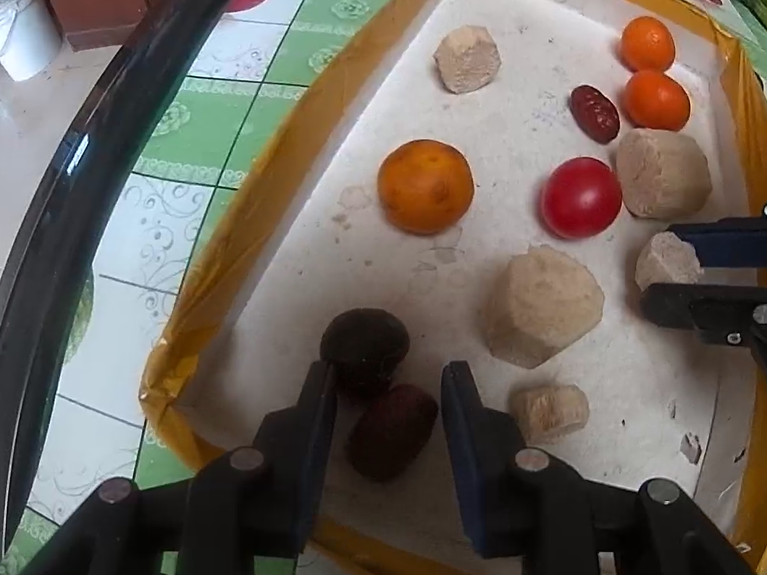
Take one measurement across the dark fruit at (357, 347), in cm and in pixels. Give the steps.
Real size ≈ 2.3 cm
Endpoints: (325, 330), (395, 369)
Size in the image = √((395 − 325)² + (369 − 330)²) = 80 px
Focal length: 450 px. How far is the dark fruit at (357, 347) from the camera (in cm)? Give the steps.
Distance = focal length × real size ÷ size in the image = 450 × 2.3 ÷ 80 = 12.9 cm
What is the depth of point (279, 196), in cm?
13.6
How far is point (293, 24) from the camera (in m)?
0.209
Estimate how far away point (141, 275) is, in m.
0.146
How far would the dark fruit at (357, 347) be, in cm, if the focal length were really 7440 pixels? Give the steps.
Distance = focal length × real size ÷ size in the image = 7440 × 2.3 ÷ 80 = 213.9 cm
